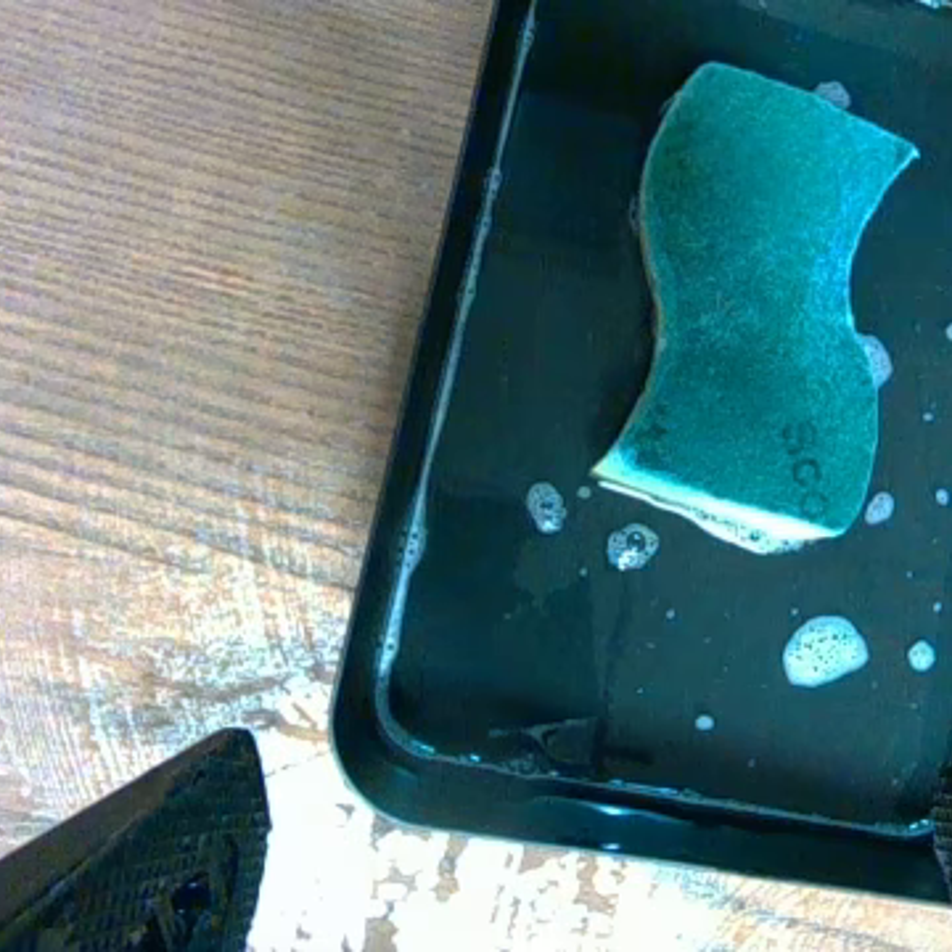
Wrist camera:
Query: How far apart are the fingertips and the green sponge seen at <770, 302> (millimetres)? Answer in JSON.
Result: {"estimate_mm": 158}
